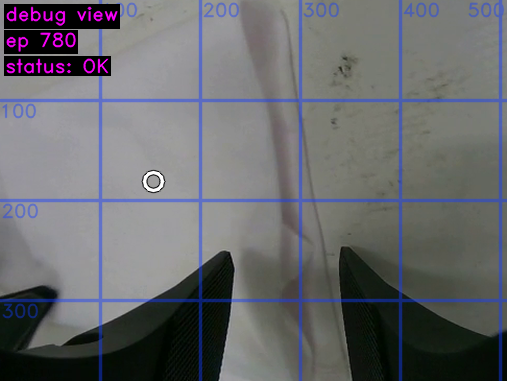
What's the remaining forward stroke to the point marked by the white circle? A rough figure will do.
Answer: 7 centimetres more.
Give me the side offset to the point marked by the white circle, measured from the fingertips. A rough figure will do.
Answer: Something like 7 centimetres left.
